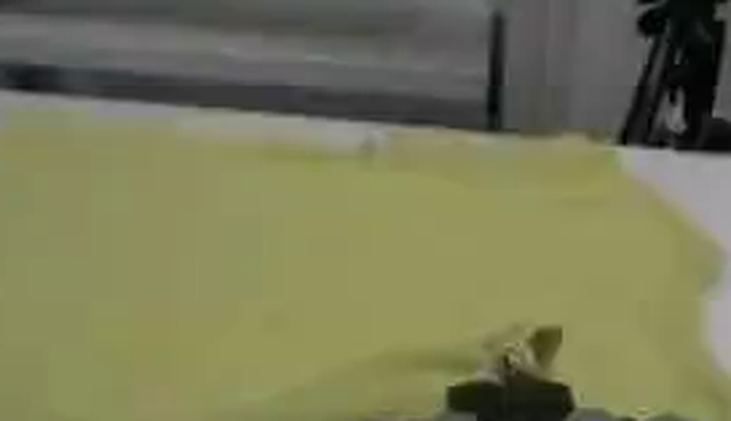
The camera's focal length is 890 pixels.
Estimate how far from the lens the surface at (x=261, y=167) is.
roughly 61.5 cm
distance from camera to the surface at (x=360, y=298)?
roughly 44.6 cm
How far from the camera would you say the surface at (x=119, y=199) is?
roughly 56.7 cm
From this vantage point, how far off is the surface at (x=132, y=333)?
roughly 41.7 cm
